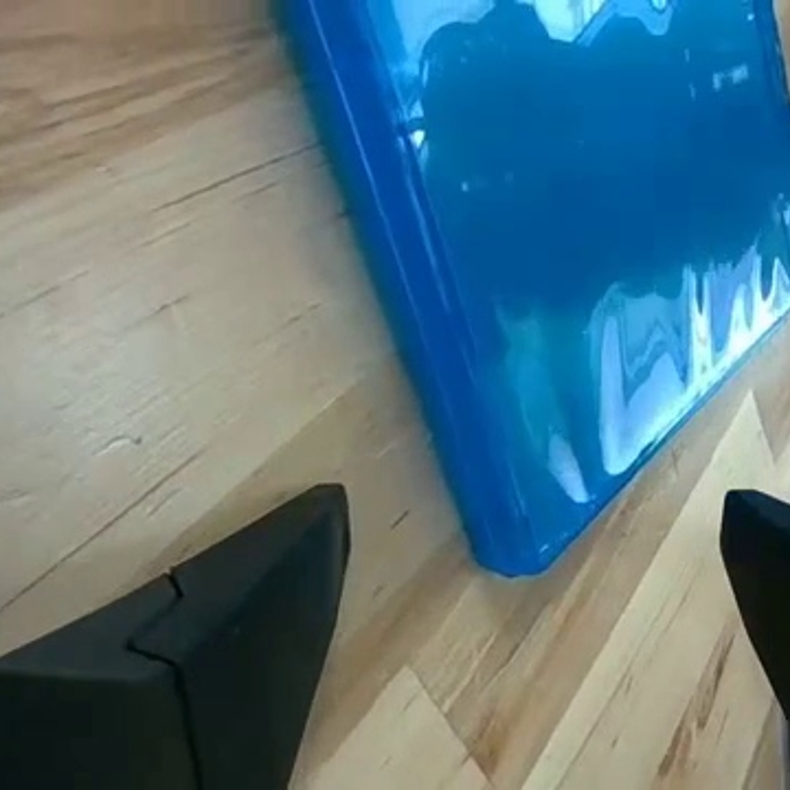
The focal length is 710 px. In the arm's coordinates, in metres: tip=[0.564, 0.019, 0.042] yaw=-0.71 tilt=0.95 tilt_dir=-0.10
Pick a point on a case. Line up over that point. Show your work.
Case: at (558, 132)
Going straight down, the gripper lands at: (437, 522)
Error right in the image ~ 0.018 m
Error up in the image ~ 0.075 m
Image right, in the arm's axes = (cos(yaw), sin(yaw)) = (cos(-0.71), sin(-0.71)) = (0.758, -0.652)
Image up, in the arm's axes = (-sin(yaw), cos(yaw)) = (0.652, 0.758)
Move = error right * image right + error up * image up = 0.018 * (0.758, -0.652) + 0.075 * (0.652, 0.758) = (0.063, 0.045) m
Target = tip + move = (0.564, 0.019) + (0.063, 0.045) = (0.627, 0.064) m
Distance to move = sqrt(0.063**2 + 0.045**2) = 0.077 m
Lined up before the move (within 0.02 m)? 0.077 >= 0.02, so no
